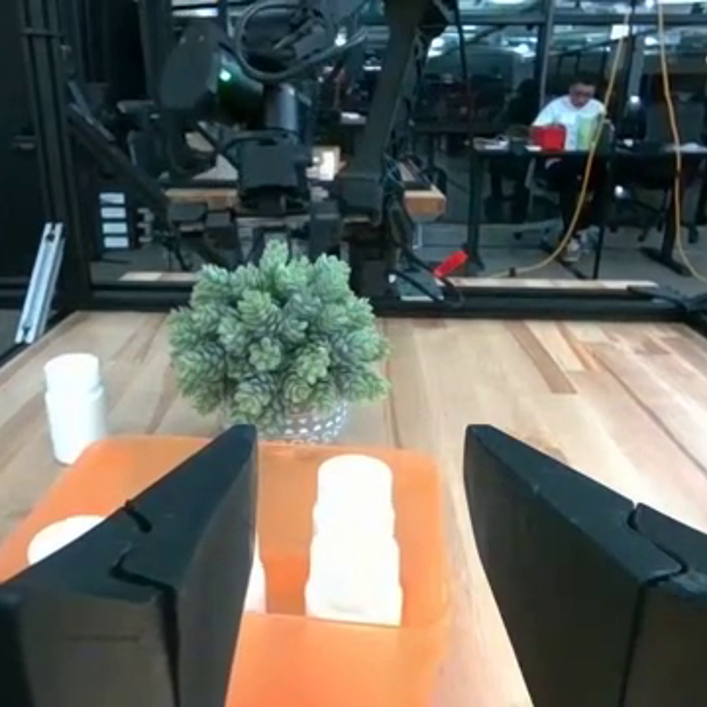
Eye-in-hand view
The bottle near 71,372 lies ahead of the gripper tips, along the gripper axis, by 30.6 centimetres.
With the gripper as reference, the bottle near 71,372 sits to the left.
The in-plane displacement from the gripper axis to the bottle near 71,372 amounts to 17.6 centimetres left and 10.9 centimetres down.
